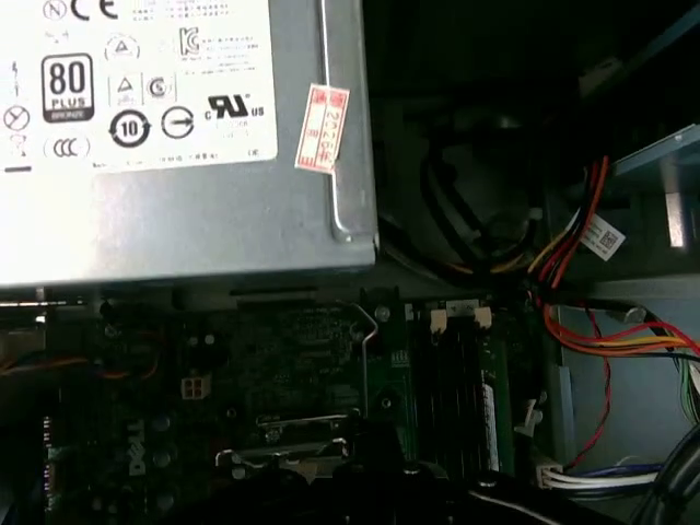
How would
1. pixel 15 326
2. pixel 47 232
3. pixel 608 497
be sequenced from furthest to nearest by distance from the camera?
pixel 15 326 → pixel 608 497 → pixel 47 232

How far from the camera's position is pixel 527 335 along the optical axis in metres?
0.213

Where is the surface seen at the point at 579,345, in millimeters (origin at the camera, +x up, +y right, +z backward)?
(-33, 99, -186)

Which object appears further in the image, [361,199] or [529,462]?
[529,462]

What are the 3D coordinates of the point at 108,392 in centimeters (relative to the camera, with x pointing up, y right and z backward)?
(-6.0, -11.7, -20.8)

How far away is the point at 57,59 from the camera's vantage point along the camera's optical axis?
74 millimetres

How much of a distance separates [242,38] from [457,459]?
0.197m

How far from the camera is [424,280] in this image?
0.735 ft

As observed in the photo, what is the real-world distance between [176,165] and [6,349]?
16.8cm

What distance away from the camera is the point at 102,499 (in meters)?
0.203

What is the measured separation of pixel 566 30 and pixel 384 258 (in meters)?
0.125

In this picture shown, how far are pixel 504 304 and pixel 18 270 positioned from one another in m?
0.189

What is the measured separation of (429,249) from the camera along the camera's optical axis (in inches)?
8.84

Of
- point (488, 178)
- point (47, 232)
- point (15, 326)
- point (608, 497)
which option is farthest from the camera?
point (488, 178)

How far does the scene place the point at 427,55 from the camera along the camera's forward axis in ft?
0.617

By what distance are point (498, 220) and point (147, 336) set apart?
18.7cm

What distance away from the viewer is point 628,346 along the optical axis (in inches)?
6.93

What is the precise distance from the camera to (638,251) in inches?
8.81

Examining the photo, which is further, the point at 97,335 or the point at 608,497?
the point at 97,335

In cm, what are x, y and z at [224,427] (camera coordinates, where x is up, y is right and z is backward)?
(-7.7, -6.1, -20.7)

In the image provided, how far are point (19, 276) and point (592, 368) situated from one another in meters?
0.242

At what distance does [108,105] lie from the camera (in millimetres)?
73
